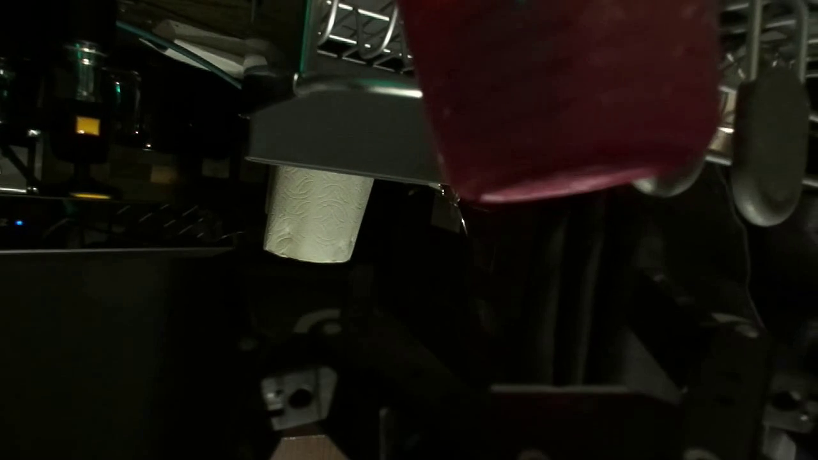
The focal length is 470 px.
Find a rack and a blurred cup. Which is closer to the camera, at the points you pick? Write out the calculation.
Rack: pixel (363, 84), depth ≈ 15.8 cm
Blurred cup: pixel (569, 96), depth ≈ 8.3 cm
Compare the depths: 8.3 < 15.8
Closer: blurred cup
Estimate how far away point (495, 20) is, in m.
0.086
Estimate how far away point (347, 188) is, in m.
0.645
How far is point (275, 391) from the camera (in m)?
0.110
